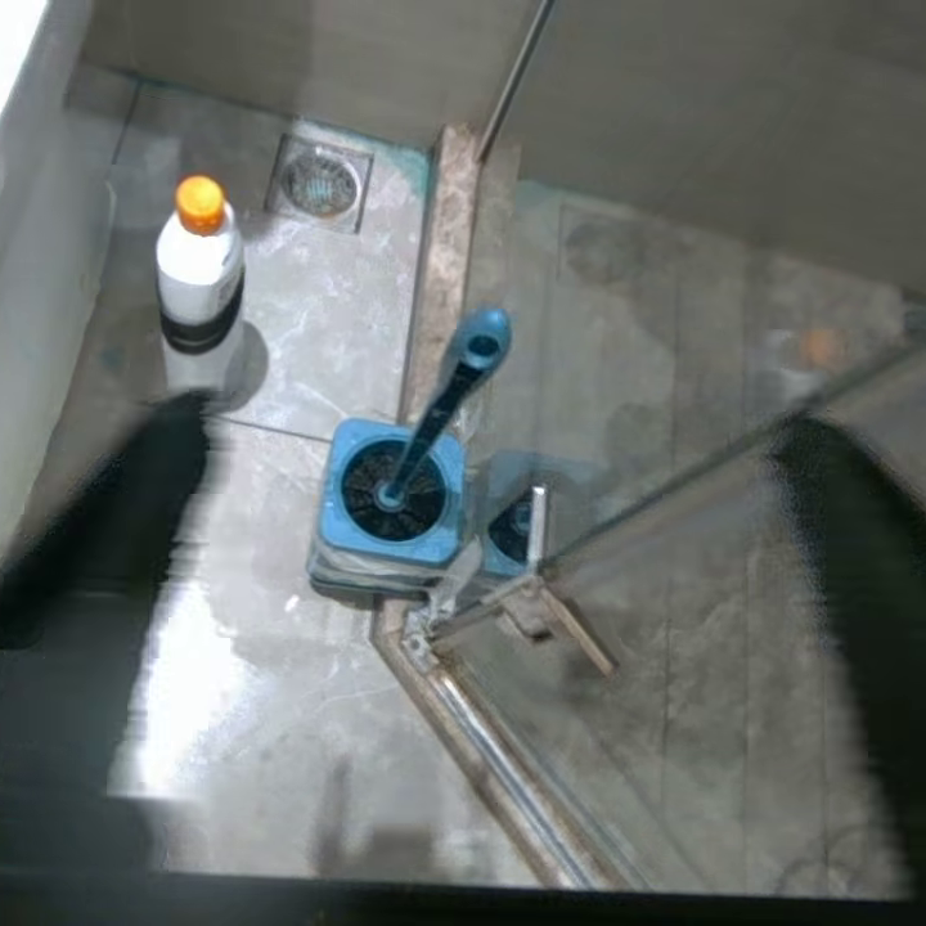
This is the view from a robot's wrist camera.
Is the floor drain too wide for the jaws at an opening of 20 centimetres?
Nope
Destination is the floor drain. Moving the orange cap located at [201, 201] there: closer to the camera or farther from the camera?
farther
